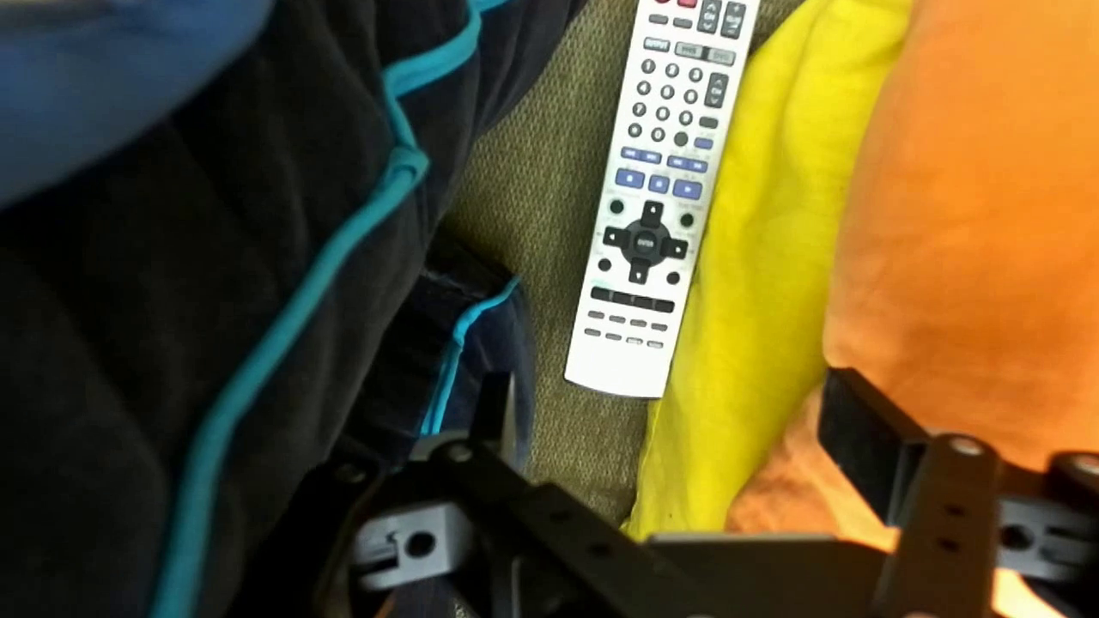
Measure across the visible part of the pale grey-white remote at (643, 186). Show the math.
Physical size: about 4.9 cm
Edge pixels: (605, 178), (709, 202)
Size in the image = sqrt((709 - 605)^2 + (202 - 178)^2) = 107 px
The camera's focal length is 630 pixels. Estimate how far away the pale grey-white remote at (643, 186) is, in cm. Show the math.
Depth = focal length * physical size / size in the image = 630 * 4.9 / 107 = 28.9 cm
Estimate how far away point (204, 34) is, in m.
0.083
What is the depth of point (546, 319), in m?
0.343
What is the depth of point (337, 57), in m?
0.107
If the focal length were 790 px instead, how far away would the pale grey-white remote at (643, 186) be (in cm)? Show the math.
Depth = focal length * physical size / size in the image = 790 * 4.9 / 107 = 36.2 cm
